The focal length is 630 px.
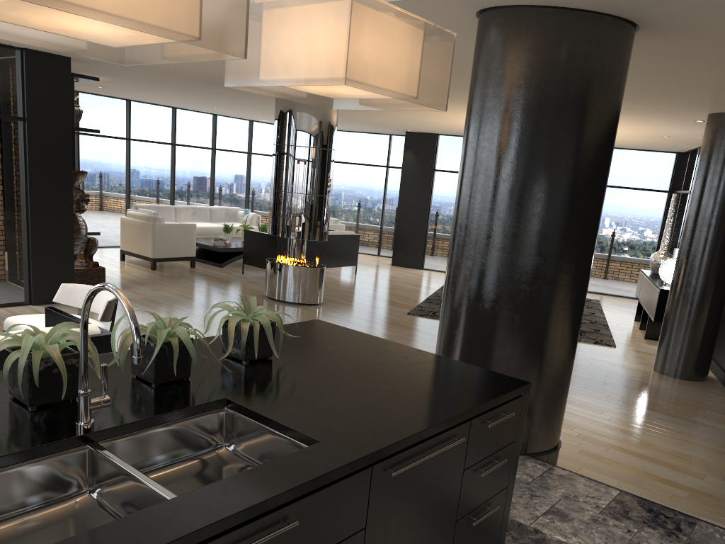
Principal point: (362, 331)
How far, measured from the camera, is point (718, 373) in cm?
691

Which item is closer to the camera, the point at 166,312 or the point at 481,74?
the point at 481,74

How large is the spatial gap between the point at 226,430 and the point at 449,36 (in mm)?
1504

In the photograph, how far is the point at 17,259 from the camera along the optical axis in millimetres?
6981

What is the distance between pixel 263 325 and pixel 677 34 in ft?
9.73

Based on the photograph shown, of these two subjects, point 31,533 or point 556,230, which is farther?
point 556,230

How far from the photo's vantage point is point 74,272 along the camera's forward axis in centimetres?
789

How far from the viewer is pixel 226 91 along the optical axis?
8.69m

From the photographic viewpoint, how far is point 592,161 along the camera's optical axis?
3490mm

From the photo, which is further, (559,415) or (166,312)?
(166,312)

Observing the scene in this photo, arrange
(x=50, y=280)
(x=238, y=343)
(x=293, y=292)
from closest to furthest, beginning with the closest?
(x=238, y=343), (x=50, y=280), (x=293, y=292)

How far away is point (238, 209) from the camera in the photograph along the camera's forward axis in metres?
13.7

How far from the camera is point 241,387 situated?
6.90ft

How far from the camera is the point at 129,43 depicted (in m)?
1.63

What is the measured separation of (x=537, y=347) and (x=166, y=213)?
1023 cm

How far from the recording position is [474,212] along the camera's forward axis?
141 inches

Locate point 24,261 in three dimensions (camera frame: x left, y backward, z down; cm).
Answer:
(381, -704, -79)

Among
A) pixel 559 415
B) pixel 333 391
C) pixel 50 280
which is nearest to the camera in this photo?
pixel 333 391

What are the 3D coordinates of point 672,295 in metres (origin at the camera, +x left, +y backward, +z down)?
(-3.35, -6.75, -0.39)

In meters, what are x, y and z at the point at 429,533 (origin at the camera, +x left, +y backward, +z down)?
(-0.22, -2.09, 0.67)

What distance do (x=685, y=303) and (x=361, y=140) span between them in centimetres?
930

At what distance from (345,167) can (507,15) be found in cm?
1142

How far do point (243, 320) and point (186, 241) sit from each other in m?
8.49
